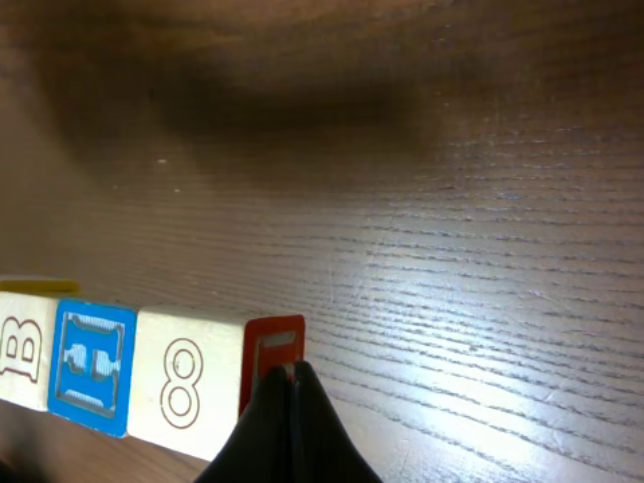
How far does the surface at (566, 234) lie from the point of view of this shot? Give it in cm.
15.1 cm
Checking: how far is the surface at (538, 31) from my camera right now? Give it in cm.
14.0 cm
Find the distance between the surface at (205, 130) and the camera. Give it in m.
0.206 m
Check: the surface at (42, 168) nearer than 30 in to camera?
yes
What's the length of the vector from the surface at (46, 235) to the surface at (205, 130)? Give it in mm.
171 mm
